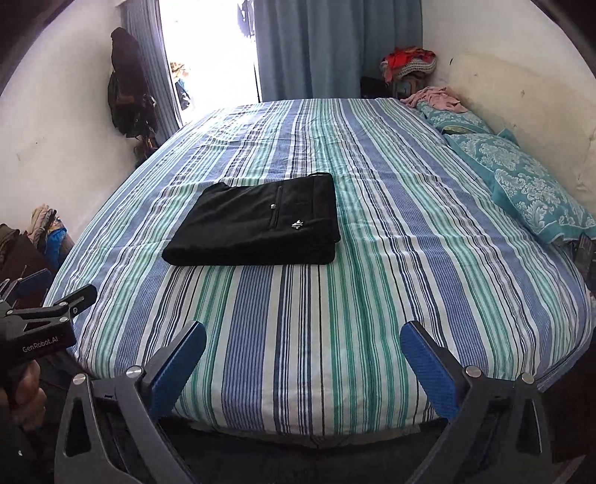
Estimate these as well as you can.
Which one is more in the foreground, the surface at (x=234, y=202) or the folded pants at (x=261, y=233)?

Between the surface at (x=234, y=202) and the folded pants at (x=261, y=233), the lens is nearest to the folded pants at (x=261, y=233).

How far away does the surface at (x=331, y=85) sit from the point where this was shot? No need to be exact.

The camera is separated from the surface at (x=331, y=85) by 178 cm.

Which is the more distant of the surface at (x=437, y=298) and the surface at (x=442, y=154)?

Between the surface at (x=437, y=298) and the surface at (x=442, y=154), the one lying at greater depth is the surface at (x=442, y=154).

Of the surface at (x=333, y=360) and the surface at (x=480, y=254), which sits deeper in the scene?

When the surface at (x=333, y=360) and the surface at (x=480, y=254) are compared by camera distance, the farther is the surface at (x=480, y=254).

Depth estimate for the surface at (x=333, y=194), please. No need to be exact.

The estimated depth of the surface at (x=333, y=194) from the camera is 43 cm.

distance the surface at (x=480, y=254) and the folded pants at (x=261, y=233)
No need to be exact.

The actual distance between the surface at (x=480, y=254) and the folded pants at (x=261, y=233) is close to 44 cm.

